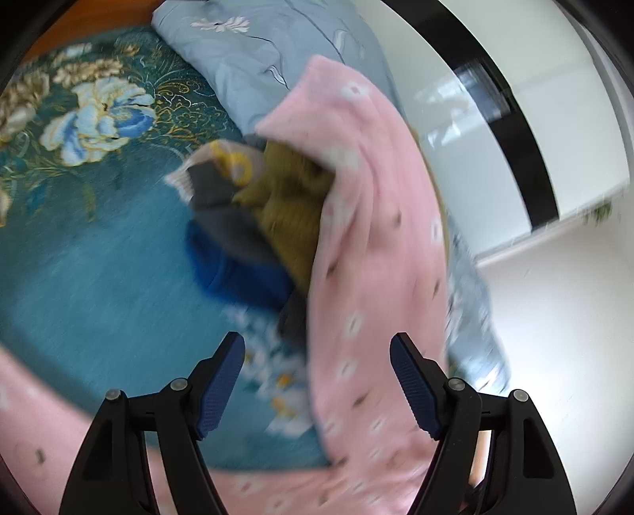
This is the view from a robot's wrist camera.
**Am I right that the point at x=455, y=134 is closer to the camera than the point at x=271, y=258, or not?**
Nope.

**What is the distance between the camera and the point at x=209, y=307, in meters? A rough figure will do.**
0.25 m.

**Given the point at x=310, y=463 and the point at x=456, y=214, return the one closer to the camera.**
The point at x=310, y=463.

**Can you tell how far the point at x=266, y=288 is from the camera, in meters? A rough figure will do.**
0.29 m.

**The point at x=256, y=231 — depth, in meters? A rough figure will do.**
0.26 m.

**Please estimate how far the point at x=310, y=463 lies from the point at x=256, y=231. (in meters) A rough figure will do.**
0.30 m.

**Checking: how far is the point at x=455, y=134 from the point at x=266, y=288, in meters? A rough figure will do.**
1.56 m.

